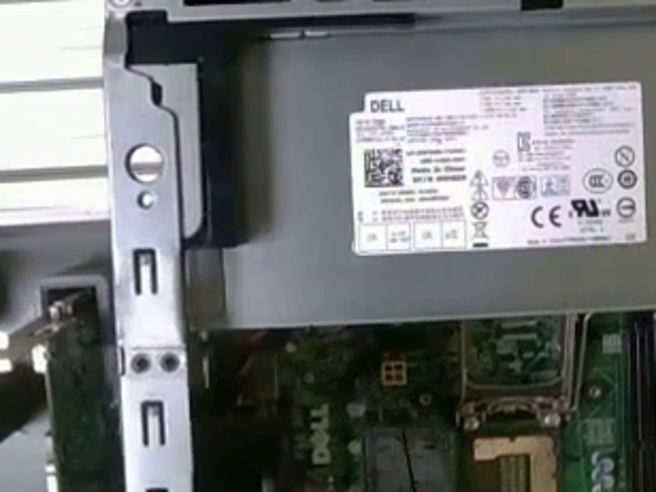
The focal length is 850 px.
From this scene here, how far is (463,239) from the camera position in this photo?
0.223 m

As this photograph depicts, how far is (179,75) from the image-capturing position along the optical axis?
208 millimetres

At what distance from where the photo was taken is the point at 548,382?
1.198 ft

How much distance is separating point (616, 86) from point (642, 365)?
0.182 metres

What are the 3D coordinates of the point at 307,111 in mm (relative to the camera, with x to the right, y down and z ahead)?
(-5, -35, 221)

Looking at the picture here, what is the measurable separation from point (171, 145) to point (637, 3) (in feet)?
0.402

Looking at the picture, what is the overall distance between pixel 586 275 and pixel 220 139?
4.05 inches

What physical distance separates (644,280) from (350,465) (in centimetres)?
18.7

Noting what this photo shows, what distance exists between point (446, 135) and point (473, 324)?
16.1 centimetres

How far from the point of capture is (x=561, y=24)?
0.219 m

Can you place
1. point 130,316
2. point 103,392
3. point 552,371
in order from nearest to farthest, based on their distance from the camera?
1. point 130,316
2. point 103,392
3. point 552,371

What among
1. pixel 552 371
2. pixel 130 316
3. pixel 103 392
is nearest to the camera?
pixel 130 316

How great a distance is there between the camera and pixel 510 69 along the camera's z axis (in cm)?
22.0

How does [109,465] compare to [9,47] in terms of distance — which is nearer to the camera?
[109,465]

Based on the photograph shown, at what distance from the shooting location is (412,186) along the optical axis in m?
0.223

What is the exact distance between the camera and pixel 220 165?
0.693 ft

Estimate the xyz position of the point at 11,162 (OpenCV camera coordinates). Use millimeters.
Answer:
(-142, -37, 378)

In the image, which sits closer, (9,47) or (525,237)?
(525,237)

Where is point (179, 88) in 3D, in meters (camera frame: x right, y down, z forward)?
(-0.036, -0.039, 0.208)

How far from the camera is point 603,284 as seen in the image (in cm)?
22.4

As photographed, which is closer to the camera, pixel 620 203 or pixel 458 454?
pixel 620 203

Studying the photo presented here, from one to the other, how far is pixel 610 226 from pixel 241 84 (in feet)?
0.343

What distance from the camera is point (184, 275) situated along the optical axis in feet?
0.693
